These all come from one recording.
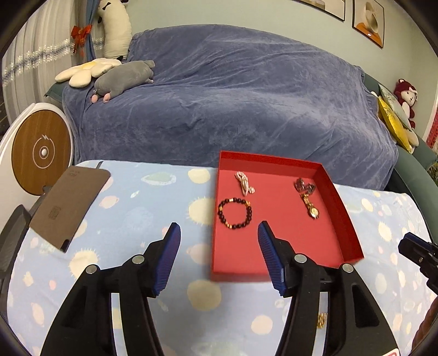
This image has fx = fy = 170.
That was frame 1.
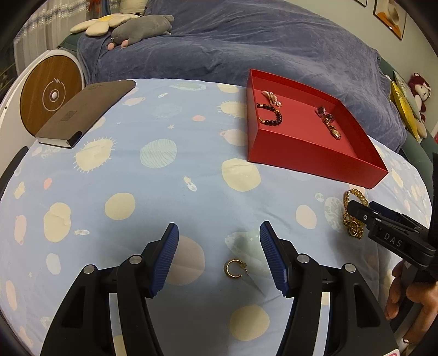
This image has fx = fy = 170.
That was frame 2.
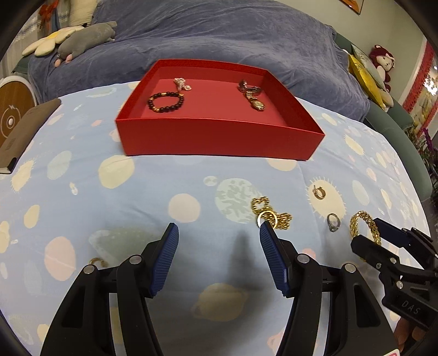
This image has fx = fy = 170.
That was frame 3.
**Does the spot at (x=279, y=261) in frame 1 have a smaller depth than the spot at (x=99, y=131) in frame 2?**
Yep

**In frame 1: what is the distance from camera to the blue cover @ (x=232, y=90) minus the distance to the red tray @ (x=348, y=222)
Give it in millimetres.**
Approximately 607 millimeters

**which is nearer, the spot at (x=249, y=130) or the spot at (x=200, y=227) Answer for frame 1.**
The spot at (x=200, y=227)

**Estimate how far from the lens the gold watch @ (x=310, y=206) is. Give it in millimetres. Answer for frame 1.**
Approximately 303 millimeters

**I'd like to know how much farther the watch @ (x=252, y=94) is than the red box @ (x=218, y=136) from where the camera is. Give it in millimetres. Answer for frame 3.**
Approximately 134 millimeters

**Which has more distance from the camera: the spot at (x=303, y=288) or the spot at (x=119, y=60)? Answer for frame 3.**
The spot at (x=119, y=60)

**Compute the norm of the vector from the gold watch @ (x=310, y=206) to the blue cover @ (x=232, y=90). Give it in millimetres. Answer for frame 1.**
Approximately 787 millimeters

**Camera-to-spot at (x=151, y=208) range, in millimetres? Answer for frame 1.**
Approximately 283 millimeters

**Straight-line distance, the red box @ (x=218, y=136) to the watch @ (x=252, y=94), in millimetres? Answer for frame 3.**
Approximately 200 millimeters

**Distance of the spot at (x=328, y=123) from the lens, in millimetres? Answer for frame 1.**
Approximately 728 millimeters

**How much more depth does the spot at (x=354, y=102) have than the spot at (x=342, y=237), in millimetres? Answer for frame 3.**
Approximately 589 millimeters

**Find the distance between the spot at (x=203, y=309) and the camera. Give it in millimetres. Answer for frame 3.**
Approximately 102 millimeters

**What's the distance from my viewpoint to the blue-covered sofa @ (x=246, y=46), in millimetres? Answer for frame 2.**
Approximately 683 millimeters

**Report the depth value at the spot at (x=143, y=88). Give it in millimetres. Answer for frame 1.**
Approximately 816 millimeters

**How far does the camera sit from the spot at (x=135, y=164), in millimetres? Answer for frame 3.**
Approximately 167 millimeters

